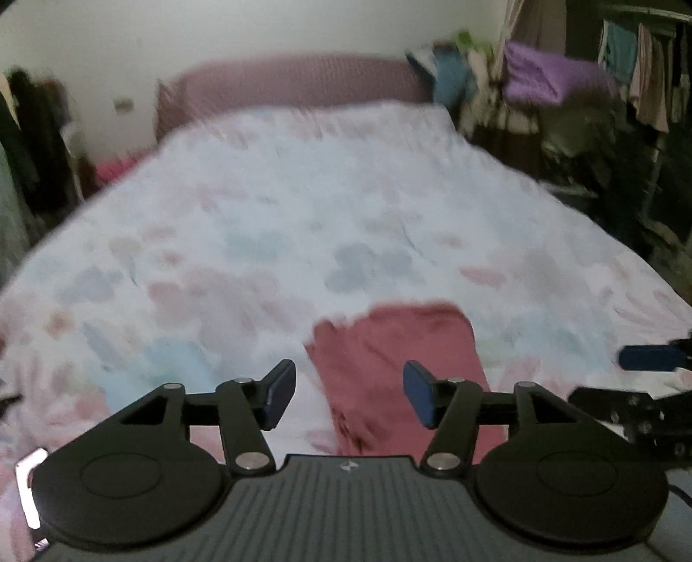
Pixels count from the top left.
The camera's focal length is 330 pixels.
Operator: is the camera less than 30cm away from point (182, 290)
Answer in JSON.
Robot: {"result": false}
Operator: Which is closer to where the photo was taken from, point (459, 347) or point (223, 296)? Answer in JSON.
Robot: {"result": "point (459, 347)"}
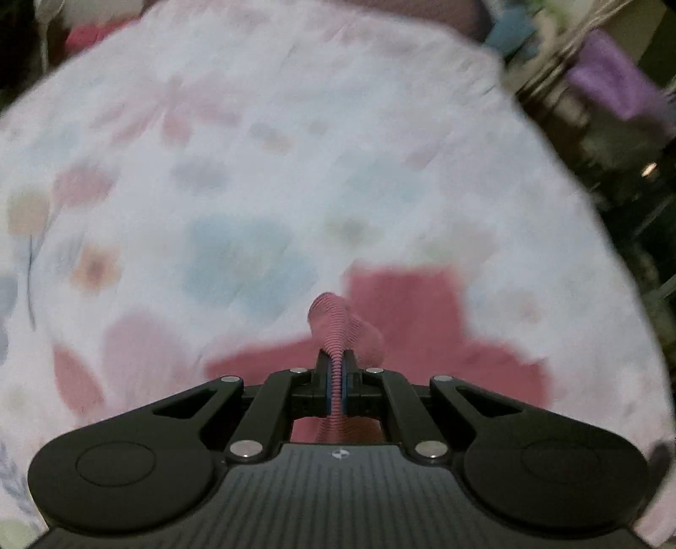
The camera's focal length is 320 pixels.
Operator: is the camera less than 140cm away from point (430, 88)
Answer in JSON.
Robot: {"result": true}
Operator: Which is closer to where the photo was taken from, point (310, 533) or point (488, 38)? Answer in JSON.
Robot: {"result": "point (310, 533)"}
